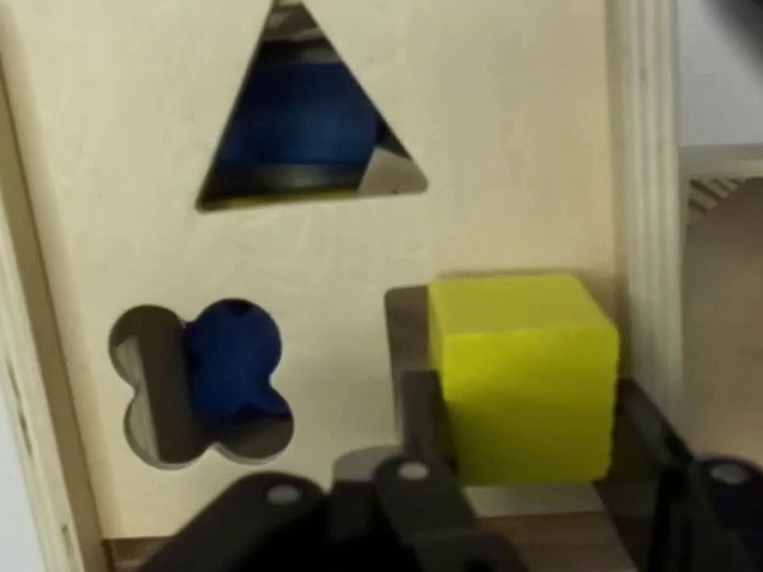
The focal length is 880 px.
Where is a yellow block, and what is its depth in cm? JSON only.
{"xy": [528, 403], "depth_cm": 15.7}
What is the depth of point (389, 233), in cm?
18.1
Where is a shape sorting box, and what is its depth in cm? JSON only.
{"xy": [325, 253], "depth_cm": 18.4}
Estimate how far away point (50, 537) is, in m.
0.197
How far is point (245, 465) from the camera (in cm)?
20.0
